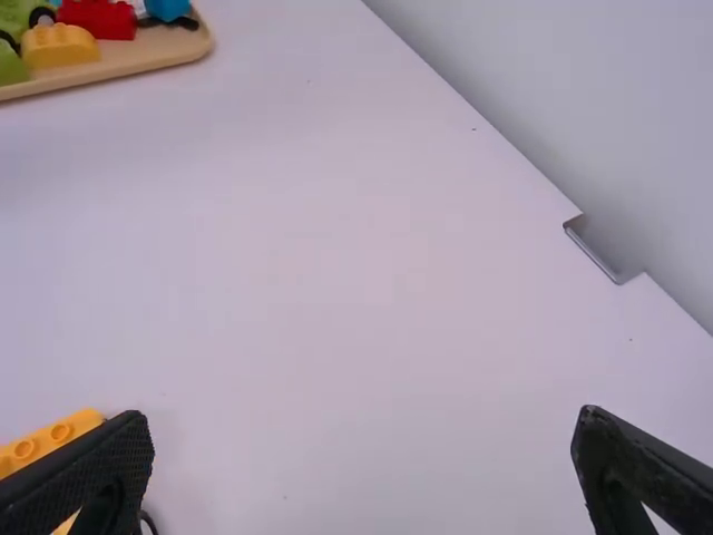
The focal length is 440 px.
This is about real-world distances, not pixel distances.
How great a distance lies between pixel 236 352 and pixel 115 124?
9.52 inches

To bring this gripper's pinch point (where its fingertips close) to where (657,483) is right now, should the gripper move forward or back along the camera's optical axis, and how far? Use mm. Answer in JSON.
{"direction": "back", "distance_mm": 27}

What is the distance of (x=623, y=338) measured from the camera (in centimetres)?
30.6

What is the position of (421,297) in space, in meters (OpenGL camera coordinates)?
(0.045, -0.017, -0.308)

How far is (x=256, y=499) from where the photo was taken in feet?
0.752

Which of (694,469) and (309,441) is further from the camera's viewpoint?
(309,441)

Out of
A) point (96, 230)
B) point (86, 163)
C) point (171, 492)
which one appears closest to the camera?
point (171, 492)

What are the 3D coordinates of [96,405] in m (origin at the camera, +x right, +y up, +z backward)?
(-0.149, -0.075, -0.247)

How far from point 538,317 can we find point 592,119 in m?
0.178

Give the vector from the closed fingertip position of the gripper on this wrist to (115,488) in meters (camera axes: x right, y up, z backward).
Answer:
(-0.047, -0.006, 0.012)

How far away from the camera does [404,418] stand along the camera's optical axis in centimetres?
26.0

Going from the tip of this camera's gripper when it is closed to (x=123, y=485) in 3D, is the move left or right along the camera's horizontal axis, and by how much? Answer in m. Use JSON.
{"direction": "left", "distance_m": 0.047}

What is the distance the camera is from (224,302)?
0.290 meters

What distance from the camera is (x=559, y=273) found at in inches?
13.05

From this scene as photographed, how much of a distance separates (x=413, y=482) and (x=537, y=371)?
0.360 ft

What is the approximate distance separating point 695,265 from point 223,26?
19.59 inches

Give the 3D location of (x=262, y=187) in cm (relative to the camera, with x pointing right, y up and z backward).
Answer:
(-7.6, 6.7, -34.7)

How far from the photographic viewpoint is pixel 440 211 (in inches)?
13.90

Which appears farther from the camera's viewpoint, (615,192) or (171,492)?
(615,192)

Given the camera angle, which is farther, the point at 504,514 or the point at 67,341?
the point at 67,341

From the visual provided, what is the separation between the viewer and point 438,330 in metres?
0.295

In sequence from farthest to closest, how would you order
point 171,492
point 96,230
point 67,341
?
point 96,230, point 67,341, point 171,492

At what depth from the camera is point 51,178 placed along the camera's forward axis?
33.2 cm

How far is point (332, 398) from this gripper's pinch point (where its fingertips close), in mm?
173

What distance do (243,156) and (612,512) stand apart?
34.8 cm

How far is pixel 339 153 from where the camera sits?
37.8cm

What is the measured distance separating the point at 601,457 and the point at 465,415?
18.9 cm
